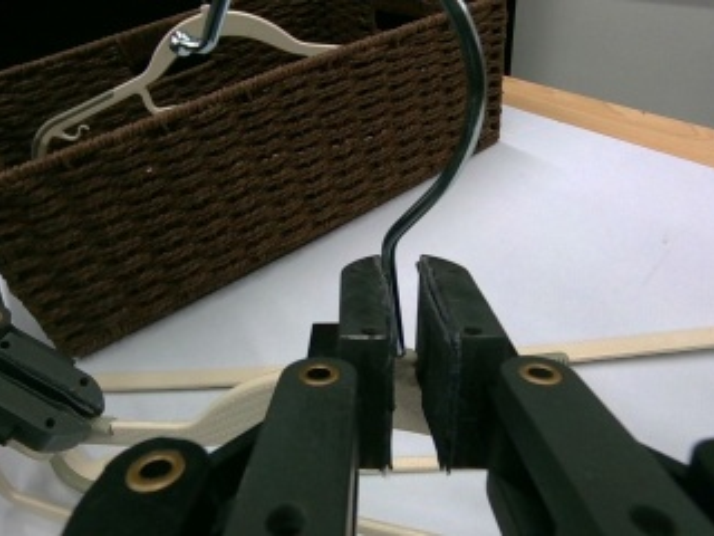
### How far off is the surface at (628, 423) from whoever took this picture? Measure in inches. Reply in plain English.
The distance between the lens and the surface at (628, 423) is 8.5 in.

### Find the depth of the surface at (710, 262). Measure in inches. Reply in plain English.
In camera coordinates, the surface at (710, 262) has a depth of 11.0 in.

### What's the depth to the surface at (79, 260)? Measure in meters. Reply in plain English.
The range from the camera to the surface at (79, 260) is 0.271 m.

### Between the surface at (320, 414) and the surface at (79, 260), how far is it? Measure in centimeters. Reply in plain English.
Measured in 3D, the distance from the surface at (79, 260) to the surface at (320, 414) is 25.8 cm.

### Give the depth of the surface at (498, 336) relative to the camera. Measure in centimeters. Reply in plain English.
The depth of the surface at (498, 336) is 7.8 cm.

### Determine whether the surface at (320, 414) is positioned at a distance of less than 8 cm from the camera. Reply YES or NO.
YES.

